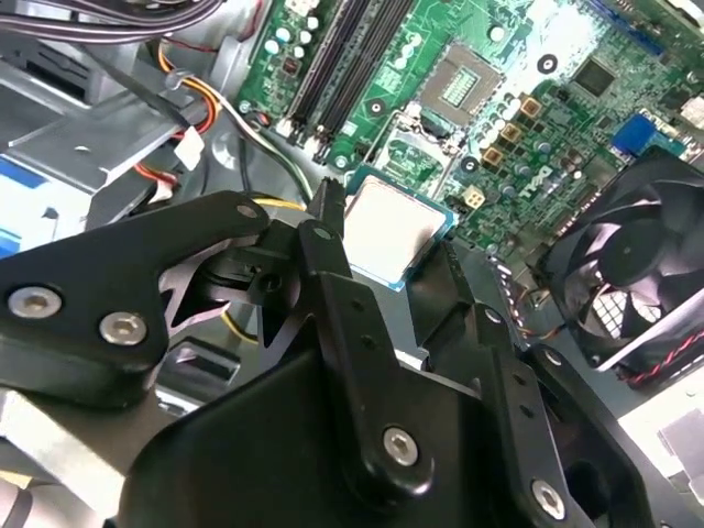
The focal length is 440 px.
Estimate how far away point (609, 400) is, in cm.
21.3
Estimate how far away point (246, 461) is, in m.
0.058
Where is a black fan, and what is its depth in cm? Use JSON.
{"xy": [638, 264], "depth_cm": 20.9}
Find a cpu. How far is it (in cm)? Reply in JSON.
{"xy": [395, 227], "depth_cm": 14.8}
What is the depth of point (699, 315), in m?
0.179
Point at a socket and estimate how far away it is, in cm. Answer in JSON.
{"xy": [462, 83], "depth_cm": 26.7}
